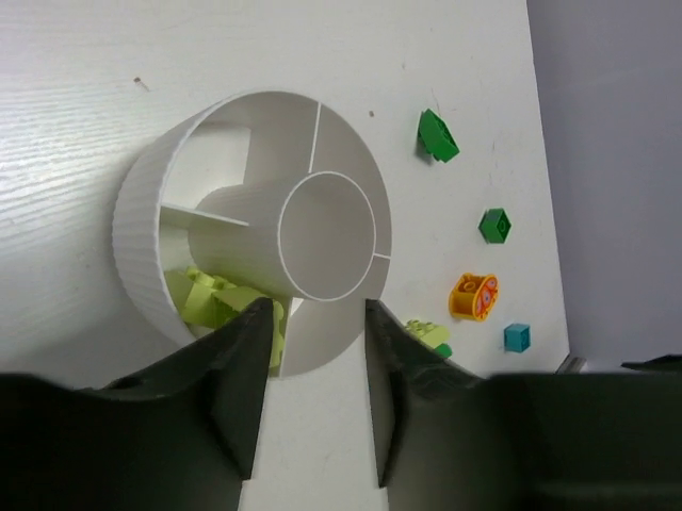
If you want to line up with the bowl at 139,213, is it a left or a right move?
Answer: Left.
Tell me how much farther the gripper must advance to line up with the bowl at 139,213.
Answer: Roughly 48 millimetres.
